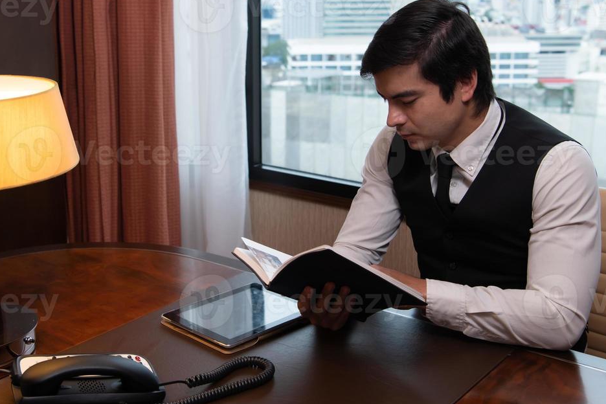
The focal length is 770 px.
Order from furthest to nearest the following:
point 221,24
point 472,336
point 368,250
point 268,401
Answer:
point 221,24 → point 368,250 → point 472,336 → point 268,401

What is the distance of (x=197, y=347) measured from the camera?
1405mm

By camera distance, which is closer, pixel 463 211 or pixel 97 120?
pixel 463 211

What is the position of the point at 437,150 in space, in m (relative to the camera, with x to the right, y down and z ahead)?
(0.30, -0.12, 1.75)

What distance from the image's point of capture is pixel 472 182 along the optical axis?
169 centimetres

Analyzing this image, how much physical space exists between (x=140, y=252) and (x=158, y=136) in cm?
99

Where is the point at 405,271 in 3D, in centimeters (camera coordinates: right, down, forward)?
(35, 24, 270)

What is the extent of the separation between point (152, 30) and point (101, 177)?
0.60 metres

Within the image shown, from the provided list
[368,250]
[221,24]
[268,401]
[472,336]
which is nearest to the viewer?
[268,401]

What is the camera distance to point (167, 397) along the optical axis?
124 cm

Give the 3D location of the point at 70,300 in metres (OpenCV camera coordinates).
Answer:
(-0.50, 0.21, 1.64)

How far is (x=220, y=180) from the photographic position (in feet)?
9.47

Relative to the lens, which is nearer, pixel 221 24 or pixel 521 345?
pixel 521 345

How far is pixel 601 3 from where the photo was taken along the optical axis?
90.5 inches

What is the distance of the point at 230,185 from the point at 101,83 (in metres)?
0.62

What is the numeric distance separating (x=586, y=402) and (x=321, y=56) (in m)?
1.85

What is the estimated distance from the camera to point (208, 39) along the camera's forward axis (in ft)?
9.07

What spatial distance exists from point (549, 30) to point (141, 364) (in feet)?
5.70

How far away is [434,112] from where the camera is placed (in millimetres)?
1657

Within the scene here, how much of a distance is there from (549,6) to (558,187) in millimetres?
983

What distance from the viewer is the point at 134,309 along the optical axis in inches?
62.3

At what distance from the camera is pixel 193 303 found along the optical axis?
5.21 feet

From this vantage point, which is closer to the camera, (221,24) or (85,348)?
(85,348)
